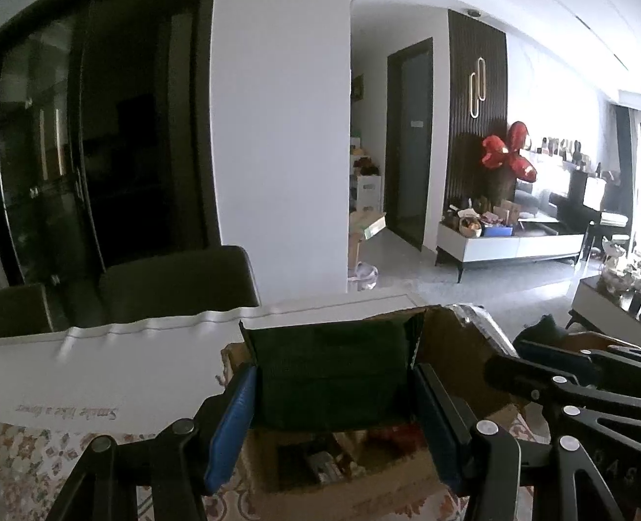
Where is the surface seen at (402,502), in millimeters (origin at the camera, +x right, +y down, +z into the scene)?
(75, 225, 207)

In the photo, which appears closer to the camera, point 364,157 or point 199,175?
point 199,175

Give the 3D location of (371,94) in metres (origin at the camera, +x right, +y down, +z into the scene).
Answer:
(0.630, -2.161, 3.434)

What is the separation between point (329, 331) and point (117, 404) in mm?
433

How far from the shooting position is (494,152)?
2121 millimetres

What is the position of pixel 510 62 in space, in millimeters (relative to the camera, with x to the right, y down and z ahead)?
(1710, -1926, 1936)

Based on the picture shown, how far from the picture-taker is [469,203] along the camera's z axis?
7.507 ft

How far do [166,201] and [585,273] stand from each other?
13.058 feet

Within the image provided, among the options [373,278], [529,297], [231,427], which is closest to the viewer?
[231,427]

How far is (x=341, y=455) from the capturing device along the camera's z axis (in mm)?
270

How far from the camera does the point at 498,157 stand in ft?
6.988

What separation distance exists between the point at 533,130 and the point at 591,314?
75.83 inches

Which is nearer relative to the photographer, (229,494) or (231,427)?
(231,427)

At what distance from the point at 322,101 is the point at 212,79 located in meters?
0.477

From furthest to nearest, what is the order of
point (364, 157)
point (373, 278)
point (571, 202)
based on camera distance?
point (364, 157) > point (571, 202) > point (373, 278)

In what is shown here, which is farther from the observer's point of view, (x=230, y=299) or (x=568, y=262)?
(x=568, y=262)

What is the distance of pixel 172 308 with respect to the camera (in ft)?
1.925

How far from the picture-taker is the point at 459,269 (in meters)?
2.224

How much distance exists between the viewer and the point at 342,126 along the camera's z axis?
1.245 meters

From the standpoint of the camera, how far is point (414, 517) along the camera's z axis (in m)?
0.211

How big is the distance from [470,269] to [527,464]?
267.0cm

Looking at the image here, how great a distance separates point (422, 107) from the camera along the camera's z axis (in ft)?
8.433

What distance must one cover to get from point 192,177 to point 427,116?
2258mm
